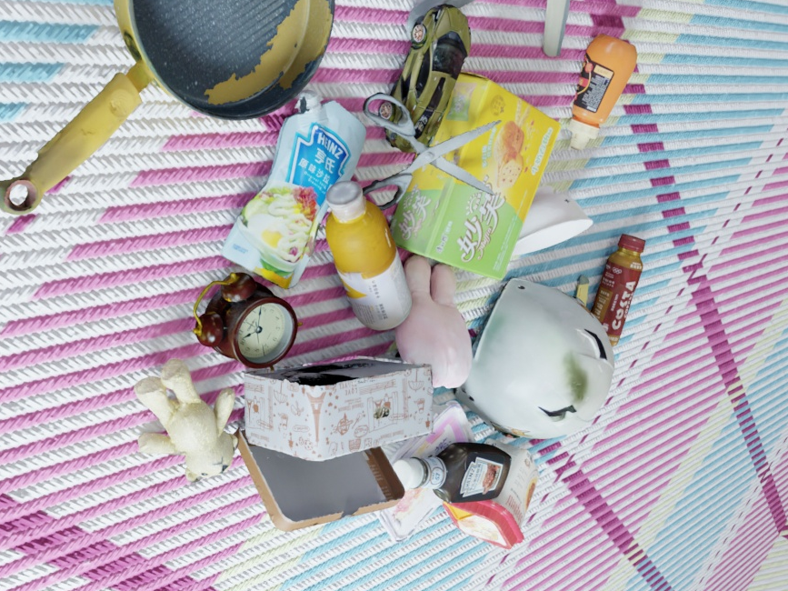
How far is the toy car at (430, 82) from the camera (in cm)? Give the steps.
Edge pixels: (462, 12), (415, 136)
True size ≈ 14.0 cm
Size in the image = √((462 − 415)² + (136 − 12)²) = 133 px
Focal length ≈ 830 px
Depth = focal length × true size ÷ size in the image = 830 × 14.0 ÷ 133 = 87.4 cm
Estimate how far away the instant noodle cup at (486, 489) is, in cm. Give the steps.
Edge pixels: (499, 443), (499, 546)
True size ≈ 15.2 cm
Size in the image = 546 − 443 = 103 px
Depth = focal length × true size ÷ size in the image = 830 × 15.2 ÷ 103 = 122.5 cm
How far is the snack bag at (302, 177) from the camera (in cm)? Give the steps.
Edge pixels: (340, 103), (255, 273)
True size ≈ 18.8 cm
Size in the image = √((340 − 255)² + (273 − 103)²) = 190 px
Depth = focal length × true size ÷ size in the image = 830 × 18.8 ÷ 190 = 82.1 cm
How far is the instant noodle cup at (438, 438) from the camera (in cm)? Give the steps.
Edge pixels: (457, 402), (390, 538)
True size ≈ 19.9 cm
Size in the image = √((457 − 390)² + (538 − 402)²) = 152 px
Depth = focal length × true size ÷ size in the image = 830 × 19.9 ÷ 152 = 108.7 cm
